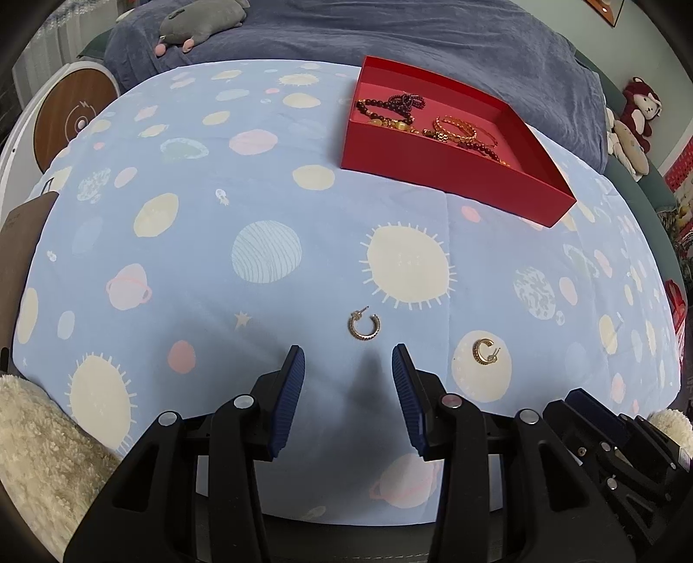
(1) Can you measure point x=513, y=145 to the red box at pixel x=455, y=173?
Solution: They're about 21.2 centimetres apart.
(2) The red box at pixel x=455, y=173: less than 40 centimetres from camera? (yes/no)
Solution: Yes.
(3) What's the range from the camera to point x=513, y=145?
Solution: That's 29.9 centimetres.
